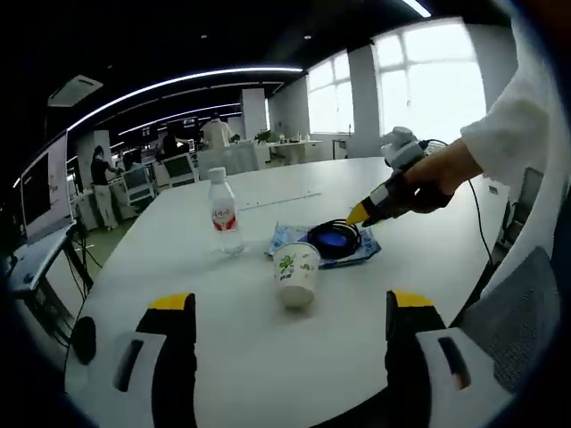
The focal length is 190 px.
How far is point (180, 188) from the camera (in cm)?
96.5
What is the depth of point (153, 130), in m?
2.537
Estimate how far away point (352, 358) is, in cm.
16.0
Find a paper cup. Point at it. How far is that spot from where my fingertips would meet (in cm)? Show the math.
Where the fingertips would meet: at (287, 284), depth ≈ 12.4 cm
Paper cup: at (296, 259), depth ≈ 25.7 cm
Ahead = object depth - fingertip depth = 25.7 - 12.4 = 13.3 cm
Right of the fingertips ≈ 1.1 cm
Down from the fingertips ≈ 1.5 cm
Distance = √(ahead² + right² + down²) = √(13.3² + 1.1² + 1.5²) = 13.4 cm
